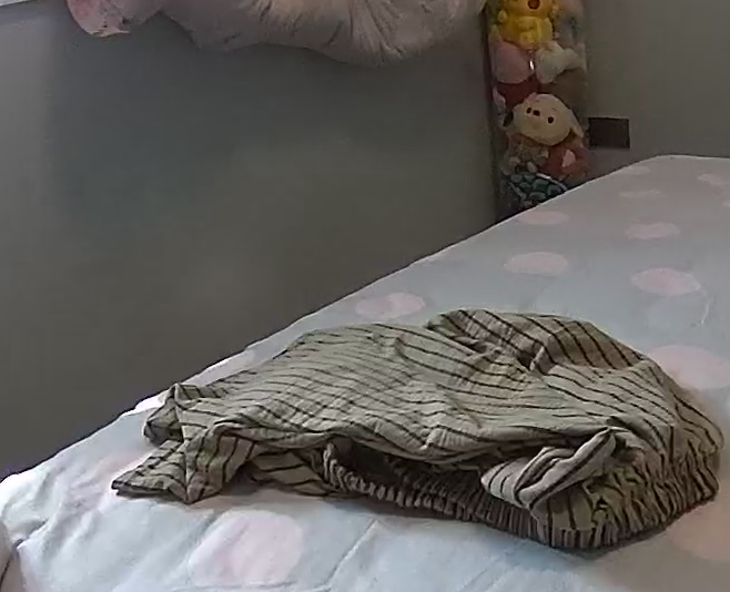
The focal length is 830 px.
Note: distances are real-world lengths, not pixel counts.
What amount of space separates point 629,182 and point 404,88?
2.946ft

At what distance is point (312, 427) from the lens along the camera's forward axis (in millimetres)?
458

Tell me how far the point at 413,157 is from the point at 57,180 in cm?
92.5

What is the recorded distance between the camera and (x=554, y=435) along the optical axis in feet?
1.29

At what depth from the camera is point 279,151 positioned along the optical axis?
1.67 metres

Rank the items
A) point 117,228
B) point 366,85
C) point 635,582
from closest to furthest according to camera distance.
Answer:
point 635,582 → point 117,228 → point 366,85

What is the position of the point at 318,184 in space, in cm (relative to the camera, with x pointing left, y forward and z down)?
(9.9, 175.6, -24.1)

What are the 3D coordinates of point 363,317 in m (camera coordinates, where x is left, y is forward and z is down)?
(0.002, 0.735, 0.019)

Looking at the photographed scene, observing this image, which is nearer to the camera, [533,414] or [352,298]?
[533,414]

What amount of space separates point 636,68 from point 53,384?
160.5 cm

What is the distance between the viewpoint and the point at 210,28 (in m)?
1.41

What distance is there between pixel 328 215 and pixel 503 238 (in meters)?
0.91

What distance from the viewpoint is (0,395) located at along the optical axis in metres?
1.26

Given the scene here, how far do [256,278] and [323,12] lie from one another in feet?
1.81

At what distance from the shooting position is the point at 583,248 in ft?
2.80

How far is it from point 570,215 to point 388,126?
97.4cm

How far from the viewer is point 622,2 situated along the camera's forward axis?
6.560ft

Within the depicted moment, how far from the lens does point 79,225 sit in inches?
53.19

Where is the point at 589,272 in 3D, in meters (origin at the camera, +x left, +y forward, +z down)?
(-0.216, 0.778, -0.027)

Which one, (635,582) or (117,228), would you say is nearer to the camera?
(635,582)

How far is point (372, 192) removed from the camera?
1883 millimetres

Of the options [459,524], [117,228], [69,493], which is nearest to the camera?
[459,524]

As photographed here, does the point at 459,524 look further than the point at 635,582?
Yes
